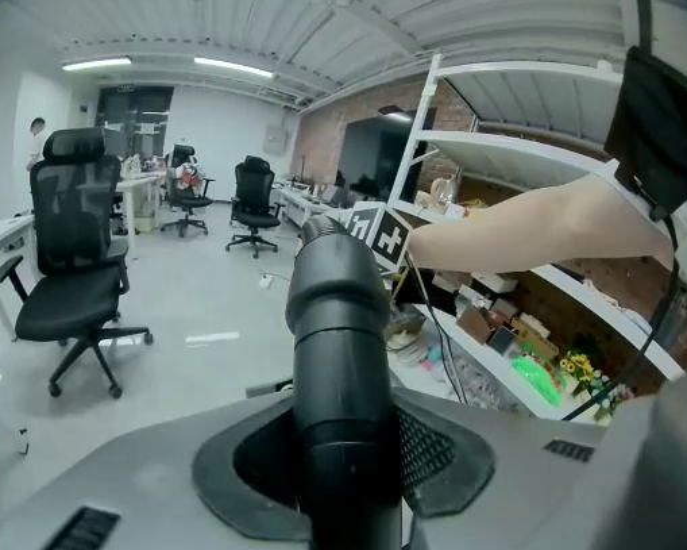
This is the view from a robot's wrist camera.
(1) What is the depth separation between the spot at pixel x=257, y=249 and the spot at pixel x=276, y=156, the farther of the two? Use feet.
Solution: 7.4
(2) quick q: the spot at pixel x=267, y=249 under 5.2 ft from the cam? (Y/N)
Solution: N
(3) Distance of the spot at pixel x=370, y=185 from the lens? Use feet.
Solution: 5.8
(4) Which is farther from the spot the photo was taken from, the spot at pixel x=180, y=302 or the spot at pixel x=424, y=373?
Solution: spot at pixel x=180, y=302
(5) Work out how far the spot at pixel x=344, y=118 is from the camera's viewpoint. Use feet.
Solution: 9.4
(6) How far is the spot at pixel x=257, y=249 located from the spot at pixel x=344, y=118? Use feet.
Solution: 8.2
